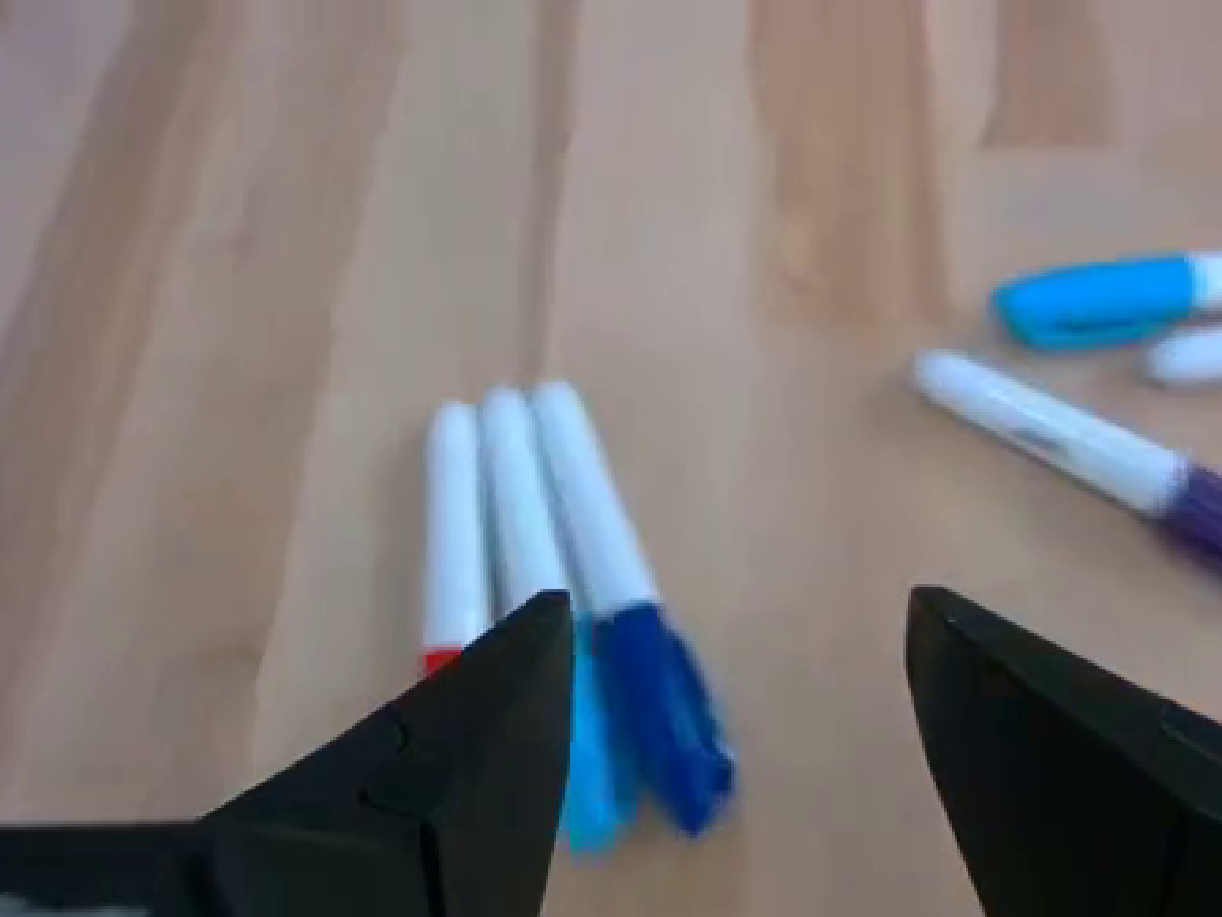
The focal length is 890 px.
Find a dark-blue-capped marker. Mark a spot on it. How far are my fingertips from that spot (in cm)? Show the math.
Where the fingertips would meet: at (758, 638), depth ≈ 10.9 cm
Dark-blue-capped marker: at (658, 694), depth ≈ 14.7 cm
Forward = object depth - fingertip depth = 14.7 - 10.9 = 3.8 cm
Right of the fingertips ≈ -1.3 cm
Down from the fingertips ≈ 1.6 cm
Straight-line distance = sqrt(forward^2 + right^2 + down^2) = sqrt(3.8^2 + (-1.3)^2 + 1.6^2) = 4.3 cm
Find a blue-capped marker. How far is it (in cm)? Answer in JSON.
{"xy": [1095, 304], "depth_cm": 17.4}
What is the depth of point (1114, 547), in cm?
16.4
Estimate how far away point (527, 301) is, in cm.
19.3
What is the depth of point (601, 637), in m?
0.153
